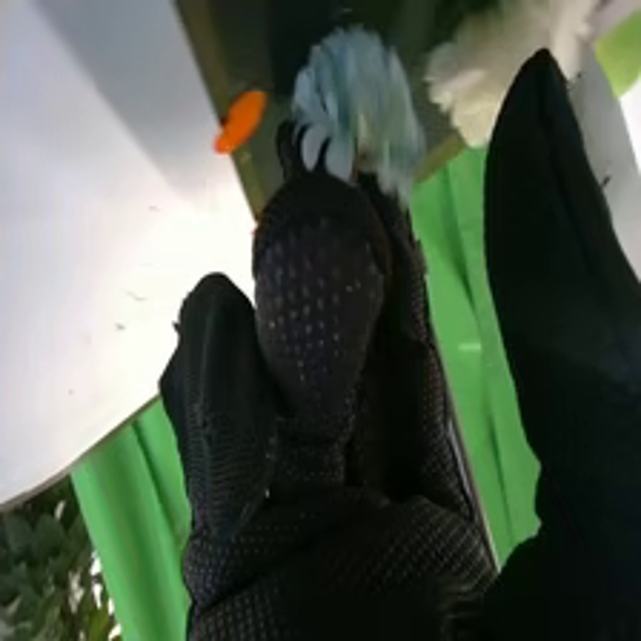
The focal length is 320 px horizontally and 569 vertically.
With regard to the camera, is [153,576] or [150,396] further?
[153,576]

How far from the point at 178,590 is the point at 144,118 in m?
1.375

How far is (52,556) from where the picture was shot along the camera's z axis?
2.215 m

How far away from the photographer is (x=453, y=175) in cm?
134.9

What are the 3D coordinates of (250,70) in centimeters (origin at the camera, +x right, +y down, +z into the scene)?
(-2.3, -4.5, 10.3)

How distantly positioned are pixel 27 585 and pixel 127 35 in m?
3.020

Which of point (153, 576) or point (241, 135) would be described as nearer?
point (241, 135)

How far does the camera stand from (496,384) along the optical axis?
128.4 cm

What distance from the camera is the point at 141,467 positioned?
4.060 feet

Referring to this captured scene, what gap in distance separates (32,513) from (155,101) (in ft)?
9.813

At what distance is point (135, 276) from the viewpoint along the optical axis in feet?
0.507

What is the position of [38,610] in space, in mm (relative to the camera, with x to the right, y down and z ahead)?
(-1906, 1103, 2150)

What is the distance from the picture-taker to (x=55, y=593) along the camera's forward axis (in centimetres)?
219.3

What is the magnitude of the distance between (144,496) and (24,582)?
171.4 centimetres

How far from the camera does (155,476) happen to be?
1.263 meters

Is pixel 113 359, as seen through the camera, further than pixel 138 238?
Yes

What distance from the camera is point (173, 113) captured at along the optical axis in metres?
0.098

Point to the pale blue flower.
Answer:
(359, 101)
